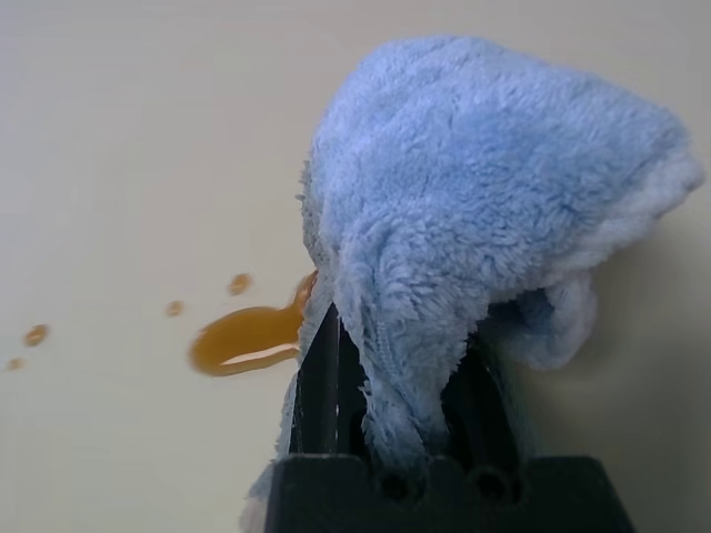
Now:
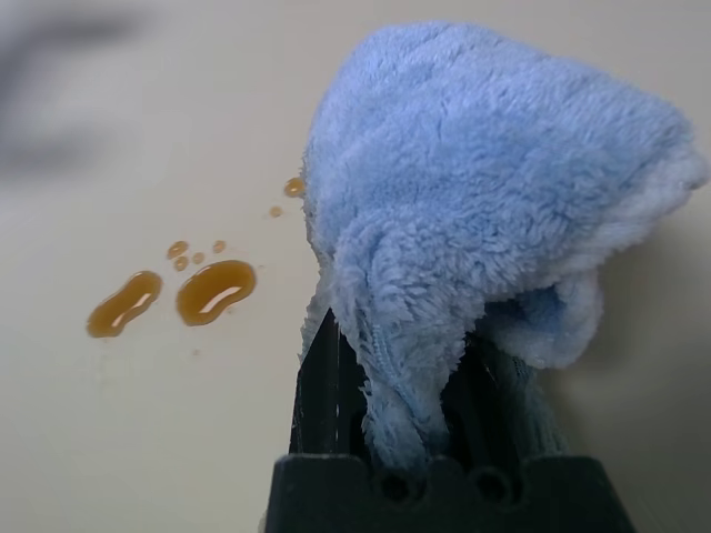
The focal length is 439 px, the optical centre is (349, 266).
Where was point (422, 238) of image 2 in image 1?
moved
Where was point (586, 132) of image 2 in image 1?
moved
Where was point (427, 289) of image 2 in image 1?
moved
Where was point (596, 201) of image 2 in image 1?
moved
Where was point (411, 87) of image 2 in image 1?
moved
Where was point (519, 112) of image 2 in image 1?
moved
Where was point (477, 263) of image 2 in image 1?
moved
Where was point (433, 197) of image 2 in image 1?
moved
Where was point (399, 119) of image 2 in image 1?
moved
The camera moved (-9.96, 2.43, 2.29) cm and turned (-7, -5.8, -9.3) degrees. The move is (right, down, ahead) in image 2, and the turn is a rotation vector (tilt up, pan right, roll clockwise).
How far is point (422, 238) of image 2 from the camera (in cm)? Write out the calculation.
Match in image 1: it moved, so can't triangulate
Estimated depth: about 6.8 cm
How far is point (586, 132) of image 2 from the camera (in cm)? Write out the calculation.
Match in image 1: it moved, so can't triangulate
Estimated depth: about 6.5 cm
